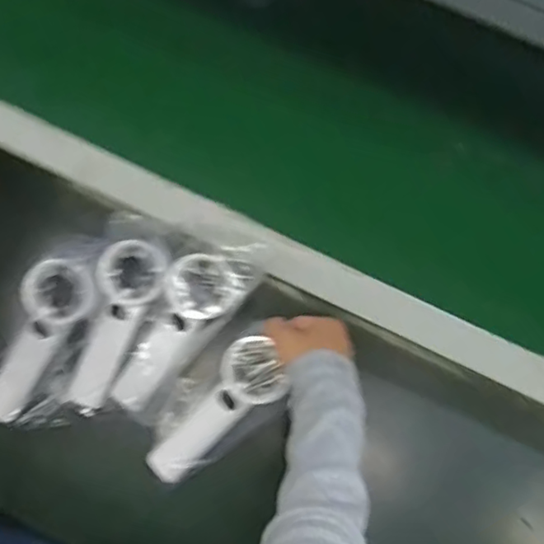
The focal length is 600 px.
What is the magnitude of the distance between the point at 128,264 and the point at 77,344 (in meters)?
0.09

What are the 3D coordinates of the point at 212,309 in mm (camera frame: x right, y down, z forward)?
(-52, 33, 525)

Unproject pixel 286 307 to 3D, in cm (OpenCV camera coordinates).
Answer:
(1.4, 3.5, 58.2)

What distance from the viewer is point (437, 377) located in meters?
0.57

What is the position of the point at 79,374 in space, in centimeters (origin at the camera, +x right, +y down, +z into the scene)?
(-17.5, 9.4, 55.2)

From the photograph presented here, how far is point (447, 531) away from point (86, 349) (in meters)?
0.46

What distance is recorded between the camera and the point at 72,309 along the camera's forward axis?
545 mm

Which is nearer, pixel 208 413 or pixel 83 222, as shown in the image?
pixel 208 413

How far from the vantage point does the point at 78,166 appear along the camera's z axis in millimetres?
623

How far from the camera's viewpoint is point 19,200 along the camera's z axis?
62.0cm

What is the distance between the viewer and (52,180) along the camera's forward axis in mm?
614

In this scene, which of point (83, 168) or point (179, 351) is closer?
point (179, 351)

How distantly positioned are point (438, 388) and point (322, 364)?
0.17m

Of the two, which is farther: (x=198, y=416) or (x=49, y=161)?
(x=49, y=161)

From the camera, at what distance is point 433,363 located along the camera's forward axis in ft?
1.86

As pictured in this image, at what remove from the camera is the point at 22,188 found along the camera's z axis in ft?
2.01

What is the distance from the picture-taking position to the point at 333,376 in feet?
1.50

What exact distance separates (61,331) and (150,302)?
0.09 m

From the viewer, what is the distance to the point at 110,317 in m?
0.55

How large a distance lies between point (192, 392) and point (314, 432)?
166 millimetres

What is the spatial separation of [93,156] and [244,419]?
0.31 metres
